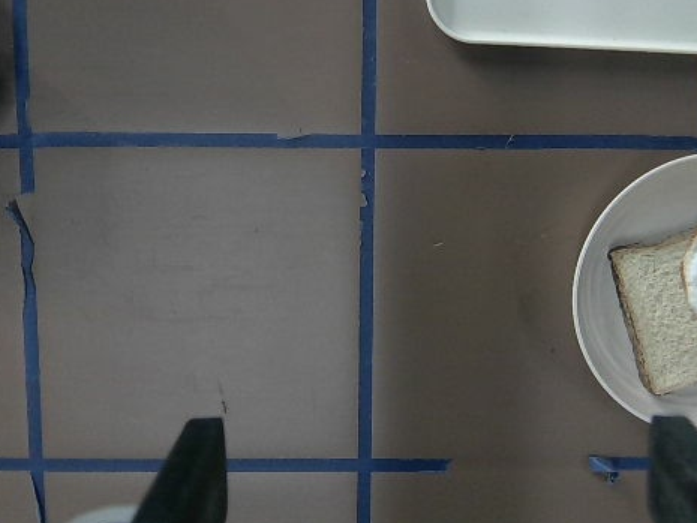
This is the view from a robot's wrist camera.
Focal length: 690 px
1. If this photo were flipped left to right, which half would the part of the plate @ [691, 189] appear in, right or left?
left
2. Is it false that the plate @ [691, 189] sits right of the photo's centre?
no
